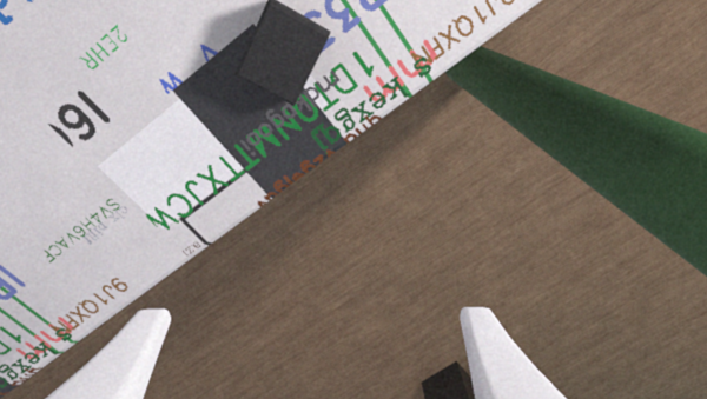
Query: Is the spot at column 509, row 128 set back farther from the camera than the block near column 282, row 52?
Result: yes
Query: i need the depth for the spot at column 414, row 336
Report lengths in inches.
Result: about 54.5 inches
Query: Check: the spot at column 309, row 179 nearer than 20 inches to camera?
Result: no
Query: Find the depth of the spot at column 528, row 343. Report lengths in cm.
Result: about 141.1 centimeters
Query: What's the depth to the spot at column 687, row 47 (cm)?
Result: about 110.0 centimeters
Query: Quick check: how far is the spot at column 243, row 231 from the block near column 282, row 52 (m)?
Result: about 1.103 meters
